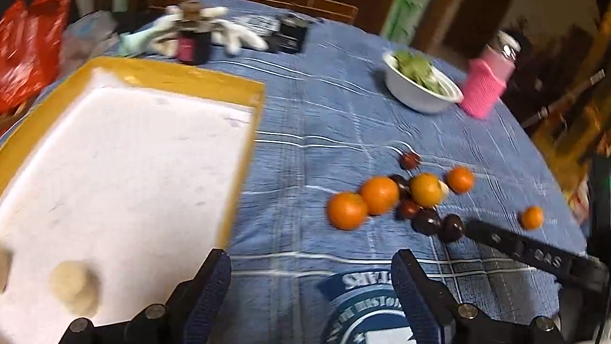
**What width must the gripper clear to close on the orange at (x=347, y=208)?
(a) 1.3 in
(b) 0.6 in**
(a) 1.3 in

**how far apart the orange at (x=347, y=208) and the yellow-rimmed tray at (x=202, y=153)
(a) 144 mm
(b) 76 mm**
(a) 144 mm

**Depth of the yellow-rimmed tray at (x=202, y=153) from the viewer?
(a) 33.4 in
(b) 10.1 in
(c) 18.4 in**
(b) 10.1 in

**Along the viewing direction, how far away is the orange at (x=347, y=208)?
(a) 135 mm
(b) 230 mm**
(b) 230 mm

